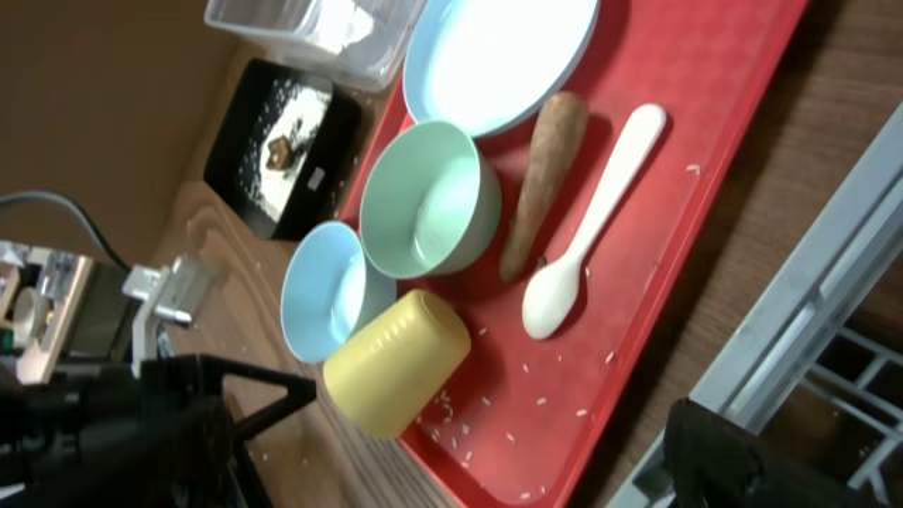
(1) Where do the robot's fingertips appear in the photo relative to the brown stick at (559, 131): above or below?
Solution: Below.
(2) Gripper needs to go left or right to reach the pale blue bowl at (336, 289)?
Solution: Left.
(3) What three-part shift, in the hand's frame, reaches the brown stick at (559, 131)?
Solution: 6.8 cm to the right / 2.2 cm up / 21.8 cm forward.
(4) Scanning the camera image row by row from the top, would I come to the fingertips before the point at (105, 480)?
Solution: Yes.
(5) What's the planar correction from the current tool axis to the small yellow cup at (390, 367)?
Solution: 3.7 cm to the left / 11.5 cm down.
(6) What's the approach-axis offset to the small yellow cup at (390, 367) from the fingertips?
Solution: 16.2 cm.
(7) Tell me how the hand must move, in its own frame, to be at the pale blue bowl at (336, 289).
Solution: 10.8 cm to the left / 14.4 cm down / 31.3 cm forward.
